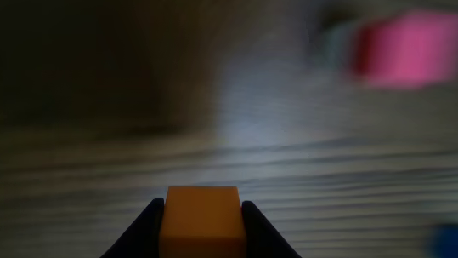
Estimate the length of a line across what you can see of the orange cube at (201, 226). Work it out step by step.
True size ≈ 2.4 cm
Endpoints: (161, 226), (243, 226)
Apparent size = 243 - 161 = 82 px
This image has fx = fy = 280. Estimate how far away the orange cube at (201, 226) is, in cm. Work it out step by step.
Depth = focal length × true size / apparent size = 280 × 2.4 / 82 = 8.2 cm
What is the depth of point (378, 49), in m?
0.12
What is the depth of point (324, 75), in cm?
15.8
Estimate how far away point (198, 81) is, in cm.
15.2
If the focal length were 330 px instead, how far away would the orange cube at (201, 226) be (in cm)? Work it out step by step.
Depth = focal length × true size / apparent size = 330 × 2.4 / 82 = 9.7 cm
